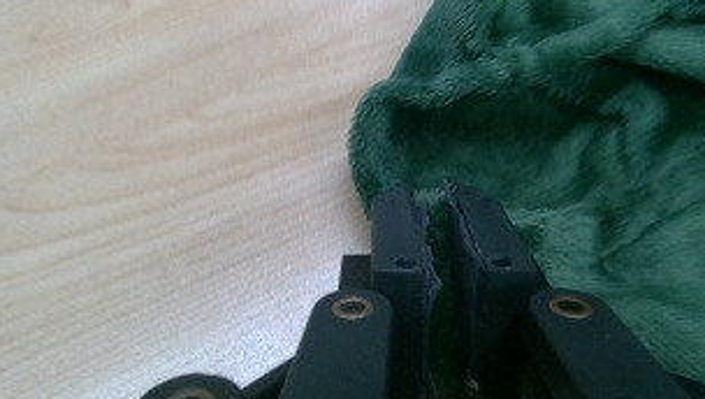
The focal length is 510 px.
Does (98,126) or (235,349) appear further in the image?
(98,126)

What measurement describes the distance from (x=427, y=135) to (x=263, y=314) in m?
0.060

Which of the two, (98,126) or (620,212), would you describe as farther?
(98,126)

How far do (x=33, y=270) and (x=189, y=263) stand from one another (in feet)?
0.127

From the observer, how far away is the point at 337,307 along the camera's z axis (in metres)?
0.073

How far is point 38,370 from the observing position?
12.2 centimetres

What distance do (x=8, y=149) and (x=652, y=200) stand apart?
0.171m

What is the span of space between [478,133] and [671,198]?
1.87 inches

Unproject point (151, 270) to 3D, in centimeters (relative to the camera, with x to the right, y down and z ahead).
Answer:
(-5.2, 1.8, 13.2)

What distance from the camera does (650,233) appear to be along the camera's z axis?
0.366ft

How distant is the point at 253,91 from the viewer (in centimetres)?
15.5

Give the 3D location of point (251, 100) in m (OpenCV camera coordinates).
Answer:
(-0.030, -0.030, 0.153)

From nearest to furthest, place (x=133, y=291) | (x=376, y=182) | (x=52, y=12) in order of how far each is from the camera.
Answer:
(x=376, y=182), (x=133, y=291), (x=52, y=12)

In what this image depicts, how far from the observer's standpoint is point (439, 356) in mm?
89

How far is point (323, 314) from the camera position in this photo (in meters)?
0.070

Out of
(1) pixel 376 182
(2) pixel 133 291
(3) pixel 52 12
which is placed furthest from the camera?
(3) pixel 52 12

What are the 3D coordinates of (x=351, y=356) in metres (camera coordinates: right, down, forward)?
(0.000, 0.019, 0.062)

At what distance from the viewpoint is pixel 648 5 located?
117 millimetres

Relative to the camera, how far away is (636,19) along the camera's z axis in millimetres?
118

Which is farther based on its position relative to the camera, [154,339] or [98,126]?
[98,126]

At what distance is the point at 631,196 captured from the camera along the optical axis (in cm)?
12.0

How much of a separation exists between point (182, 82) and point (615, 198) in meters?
0.127

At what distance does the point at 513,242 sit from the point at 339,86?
0.295ft
